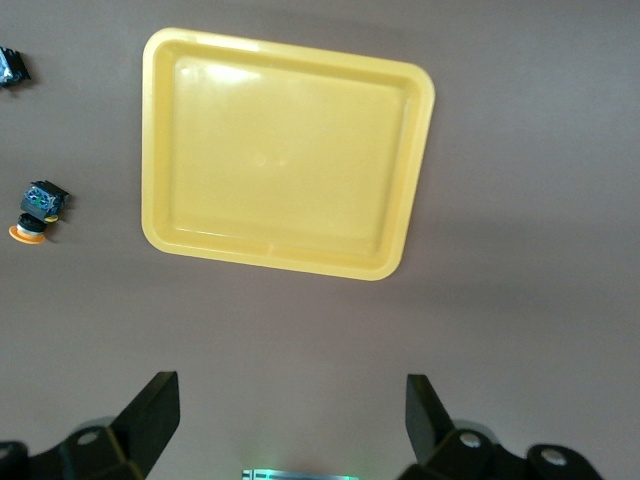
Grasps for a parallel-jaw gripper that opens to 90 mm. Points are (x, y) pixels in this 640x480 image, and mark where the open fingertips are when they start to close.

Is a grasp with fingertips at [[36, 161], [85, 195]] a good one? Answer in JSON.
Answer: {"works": false, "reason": "misses"}

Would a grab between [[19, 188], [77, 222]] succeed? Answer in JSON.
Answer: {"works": true}

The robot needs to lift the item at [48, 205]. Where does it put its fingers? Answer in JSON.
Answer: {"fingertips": [[44, 243], [57, 182]]}

